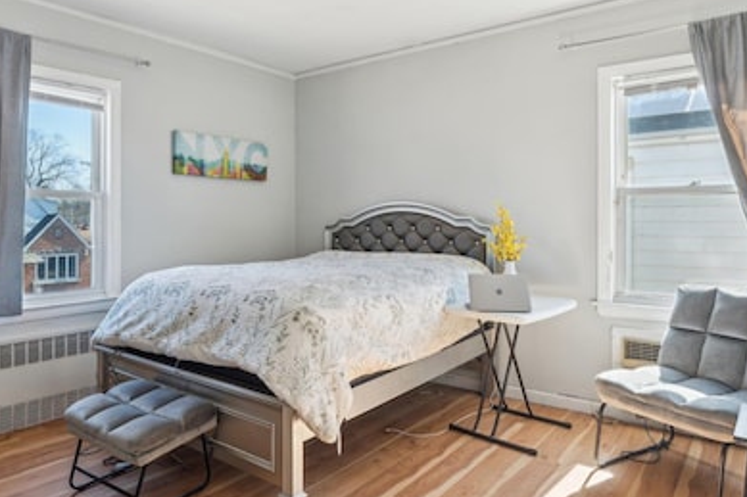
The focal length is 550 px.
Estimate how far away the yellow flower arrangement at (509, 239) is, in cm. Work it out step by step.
Opposite edges: (496, 210), (520, 259)
Physical size ≈ 33.6 cm
Apparent size = √((520 − 496)² + (259 − 210)²) = 55 px
Depth = focal length × physical size ÷ apparent size = 550 × 33.6 ÷ 55 = 336.0 cm
